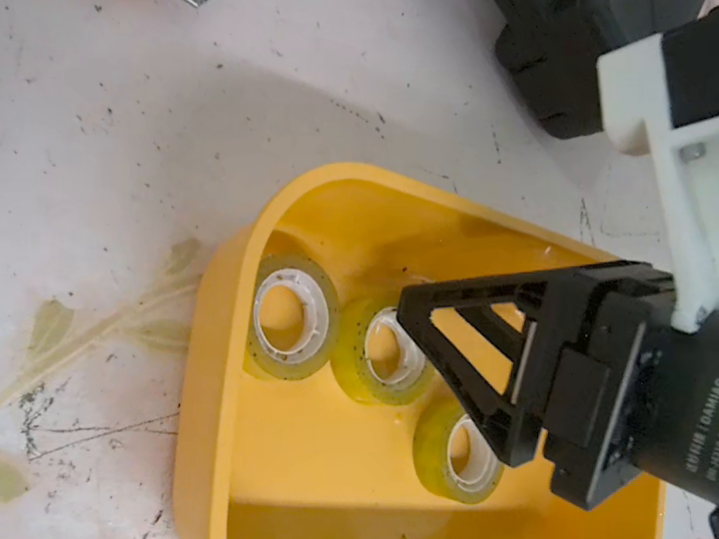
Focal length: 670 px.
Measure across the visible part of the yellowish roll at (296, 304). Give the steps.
Physical size ≈ 4.8 cm
Edges: (284, 379), (305, 255)
Apparent size = √((305 − 284)² + (379 − 255)²) = 126 px
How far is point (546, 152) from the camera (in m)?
0.382
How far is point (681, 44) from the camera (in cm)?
20.7
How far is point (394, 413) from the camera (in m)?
0.318
